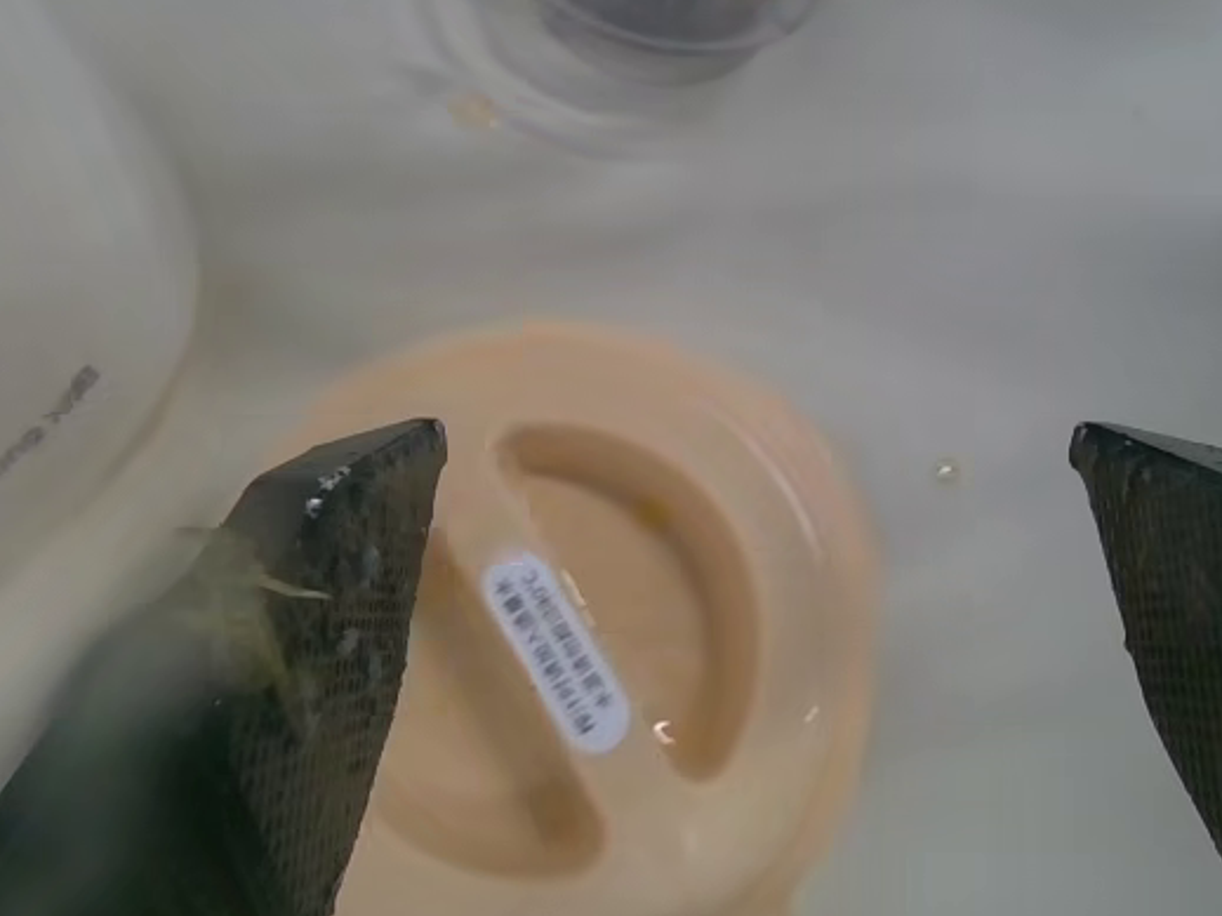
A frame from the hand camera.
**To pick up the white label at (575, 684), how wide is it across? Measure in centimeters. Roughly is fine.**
1

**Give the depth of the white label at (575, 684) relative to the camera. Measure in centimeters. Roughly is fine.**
15

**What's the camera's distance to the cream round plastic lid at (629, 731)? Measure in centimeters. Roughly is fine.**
15

